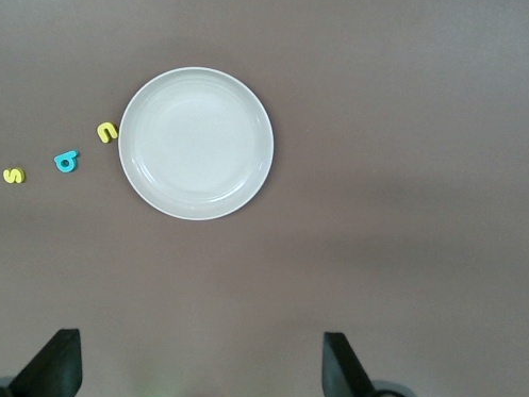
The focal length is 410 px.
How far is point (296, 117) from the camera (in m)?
0.543
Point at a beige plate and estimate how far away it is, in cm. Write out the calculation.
Location: (196, 142)
Edge pixels: (118, 143), (274, 143)
Apparent size = 274 − 118 = 156 px
Actual size ≈ 20.2 cm
Depth = focal length × actual size ÷ apparent size = 410 × 20.2 ÷ 156 = 53.1 cm
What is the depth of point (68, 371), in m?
0.139
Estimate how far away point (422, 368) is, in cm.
65.6
